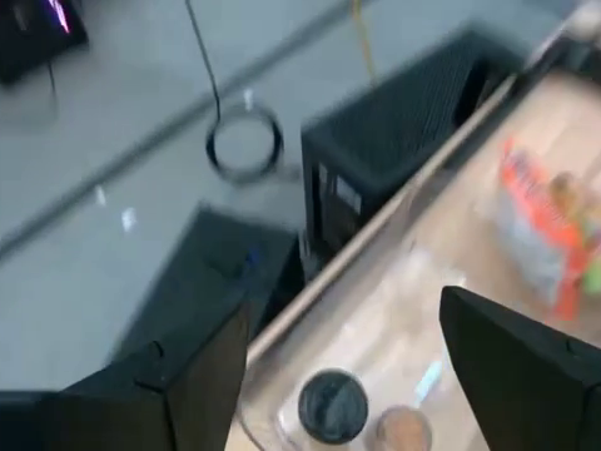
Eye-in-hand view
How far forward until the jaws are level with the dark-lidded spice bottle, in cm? 10.1 centimetres.
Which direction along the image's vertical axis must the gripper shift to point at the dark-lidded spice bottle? Down.
